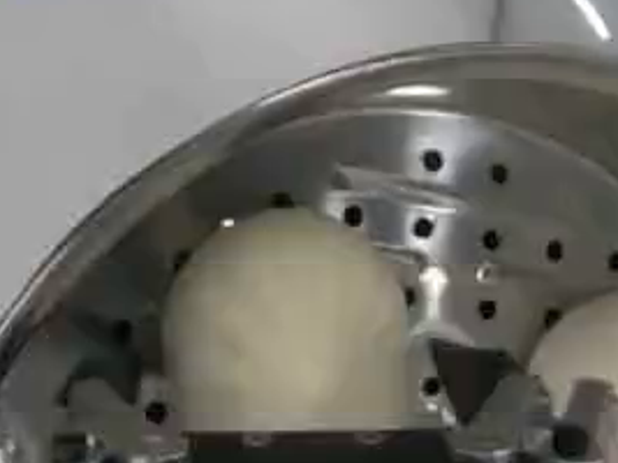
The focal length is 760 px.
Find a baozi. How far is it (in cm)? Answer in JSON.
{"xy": [288, 313], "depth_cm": 19.3}
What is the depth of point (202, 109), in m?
0.39
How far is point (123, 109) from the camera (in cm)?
38.3
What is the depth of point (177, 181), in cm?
16.6
